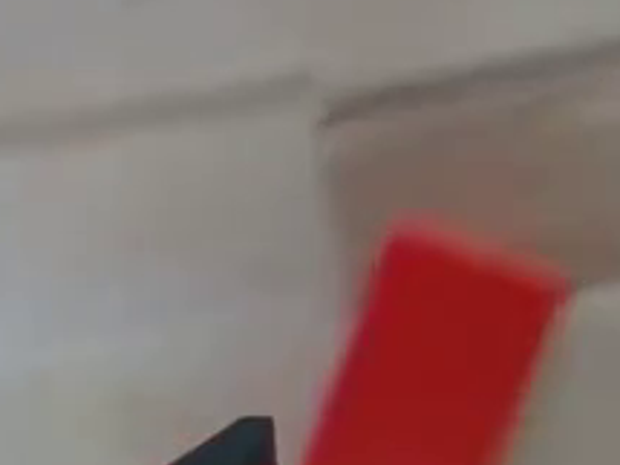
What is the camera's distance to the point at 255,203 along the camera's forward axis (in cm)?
16.1

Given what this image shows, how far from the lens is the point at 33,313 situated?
0.17m

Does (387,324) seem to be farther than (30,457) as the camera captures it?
No

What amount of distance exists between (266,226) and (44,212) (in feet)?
0.12

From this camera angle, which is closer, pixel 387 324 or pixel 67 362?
pixel 387 324

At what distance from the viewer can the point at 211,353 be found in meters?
0.17

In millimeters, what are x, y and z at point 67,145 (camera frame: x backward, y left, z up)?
(-163, 40, 14)

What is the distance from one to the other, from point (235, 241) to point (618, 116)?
68mm

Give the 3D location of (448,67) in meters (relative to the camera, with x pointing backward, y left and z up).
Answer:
(-0.155, -0.023, 0.027)

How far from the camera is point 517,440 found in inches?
6.37

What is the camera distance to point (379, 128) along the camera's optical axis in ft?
0.52

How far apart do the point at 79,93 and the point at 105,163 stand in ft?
0.04

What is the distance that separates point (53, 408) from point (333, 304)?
5.3 cm

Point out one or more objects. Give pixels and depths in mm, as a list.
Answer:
- red block [419,411]: 148 mm

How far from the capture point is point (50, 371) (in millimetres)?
168

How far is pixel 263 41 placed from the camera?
158 mm

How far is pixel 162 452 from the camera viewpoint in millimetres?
168
